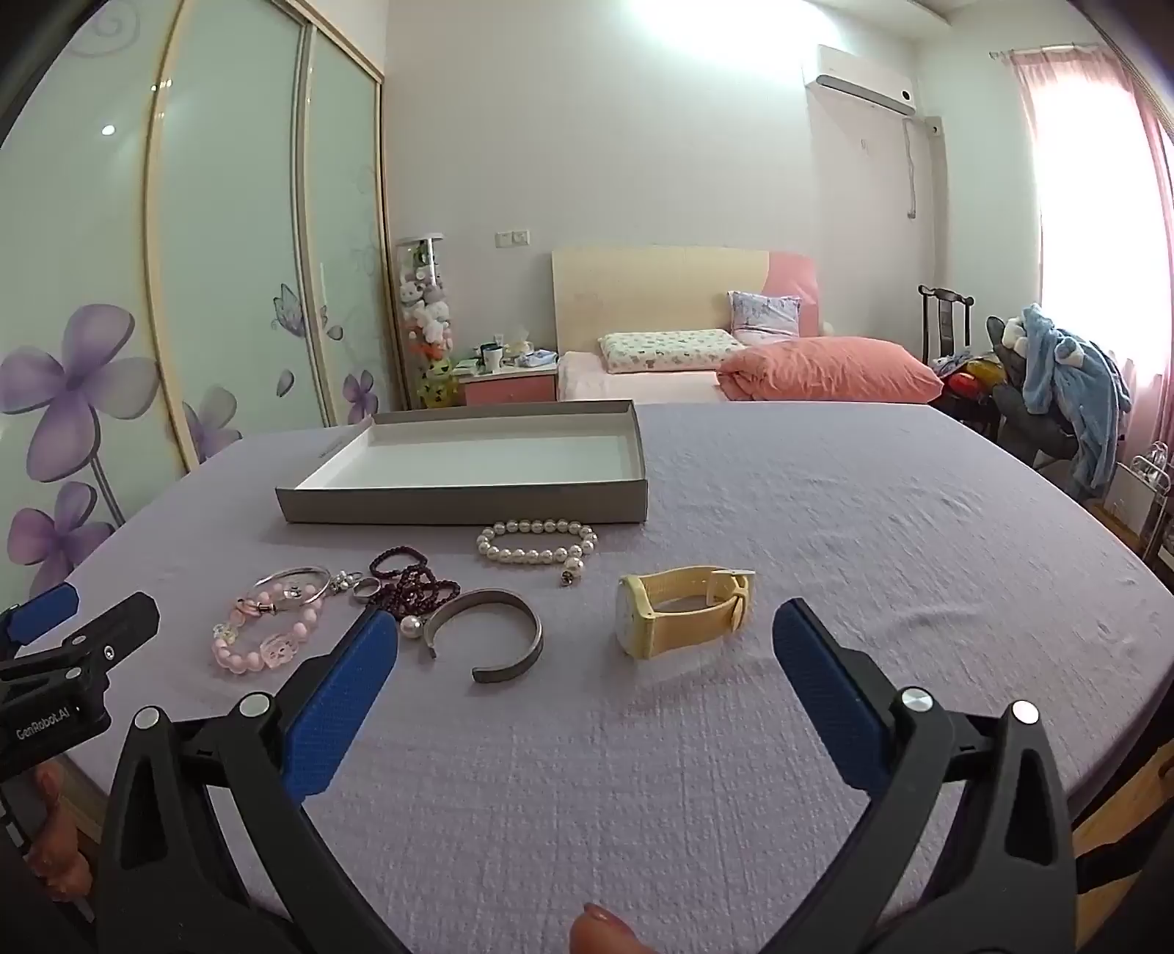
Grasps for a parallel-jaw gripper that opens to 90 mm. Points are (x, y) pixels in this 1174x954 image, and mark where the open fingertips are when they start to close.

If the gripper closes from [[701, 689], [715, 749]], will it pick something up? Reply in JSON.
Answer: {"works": false, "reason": "misses"}

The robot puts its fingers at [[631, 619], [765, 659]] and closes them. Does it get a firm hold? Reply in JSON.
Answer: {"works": false, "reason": "finger_hits_object"}

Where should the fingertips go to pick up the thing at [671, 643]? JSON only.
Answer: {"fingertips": [[600, 617], [735, 654]]}

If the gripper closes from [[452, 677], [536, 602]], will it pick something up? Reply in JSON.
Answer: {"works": true}

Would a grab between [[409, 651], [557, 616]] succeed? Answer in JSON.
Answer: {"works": true}

